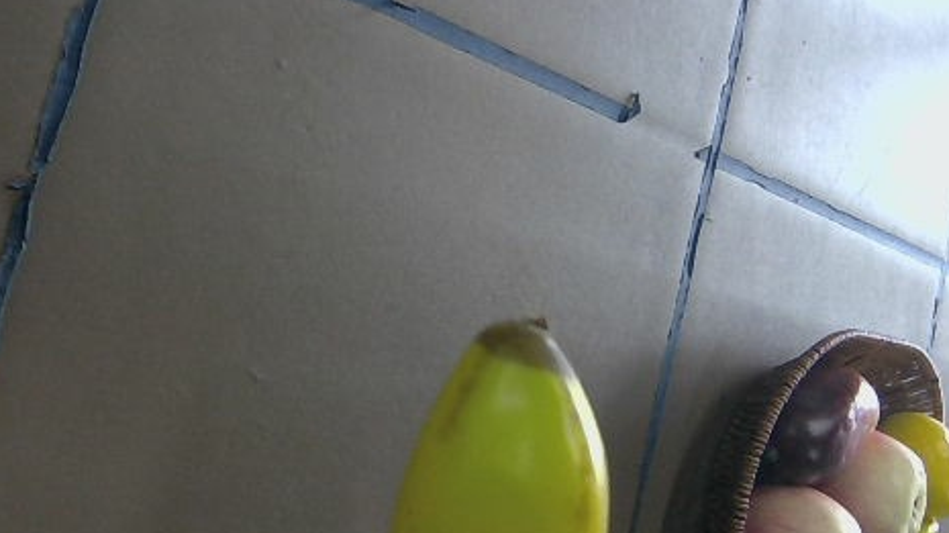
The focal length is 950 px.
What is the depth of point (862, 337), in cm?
62.8
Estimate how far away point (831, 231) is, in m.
0.690
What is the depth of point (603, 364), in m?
0.525
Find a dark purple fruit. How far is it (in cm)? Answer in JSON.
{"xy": [833, 409], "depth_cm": 58.8}
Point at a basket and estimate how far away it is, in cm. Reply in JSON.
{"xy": [901, 370], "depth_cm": 69.3}
